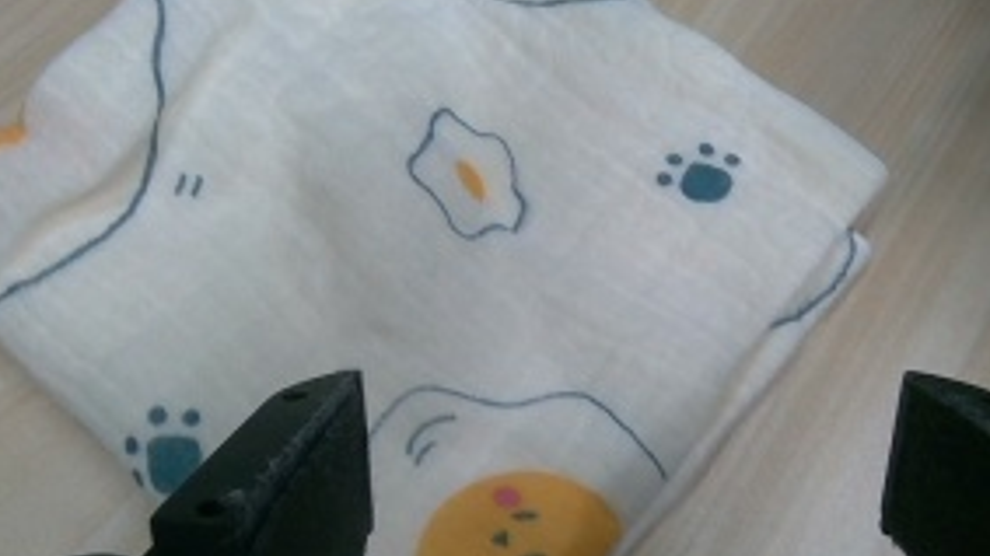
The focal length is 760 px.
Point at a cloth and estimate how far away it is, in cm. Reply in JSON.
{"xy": [400, 166], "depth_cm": 15.7}
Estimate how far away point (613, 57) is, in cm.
16.8
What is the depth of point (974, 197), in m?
0.188
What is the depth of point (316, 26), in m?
0.166
